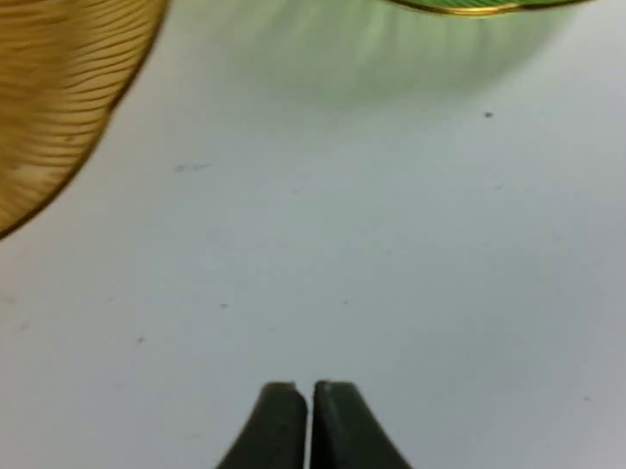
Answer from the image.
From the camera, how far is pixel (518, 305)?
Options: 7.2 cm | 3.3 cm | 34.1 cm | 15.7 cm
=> 34.1 cm
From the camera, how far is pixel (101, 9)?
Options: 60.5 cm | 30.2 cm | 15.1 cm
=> 30.2 cm
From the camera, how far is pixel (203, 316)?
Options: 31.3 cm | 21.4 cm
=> 31.3 cm
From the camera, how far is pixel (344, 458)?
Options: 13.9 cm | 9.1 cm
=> 9.1 cm
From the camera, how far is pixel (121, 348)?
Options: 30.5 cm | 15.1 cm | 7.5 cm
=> 30.5 cm
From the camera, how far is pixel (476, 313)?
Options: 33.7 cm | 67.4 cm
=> 33.7 cm
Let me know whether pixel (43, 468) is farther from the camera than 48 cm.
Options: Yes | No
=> No
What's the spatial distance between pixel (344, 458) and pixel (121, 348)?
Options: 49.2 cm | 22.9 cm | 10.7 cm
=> 22.9 cm
